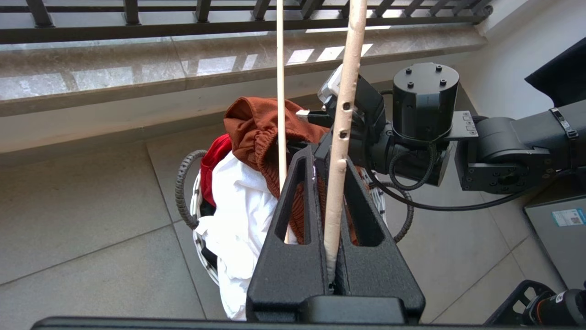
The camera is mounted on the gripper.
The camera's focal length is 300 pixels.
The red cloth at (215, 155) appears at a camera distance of 48.3 centimeters.
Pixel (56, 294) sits 62.9 centimeters from the camera.
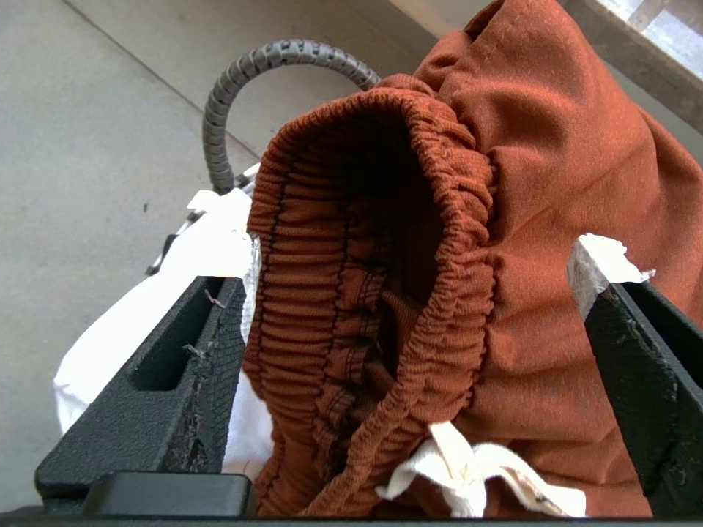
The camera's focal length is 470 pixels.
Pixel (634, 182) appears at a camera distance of 14.3 centimeters.
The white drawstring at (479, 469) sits 13.9 centimeters from the camera.
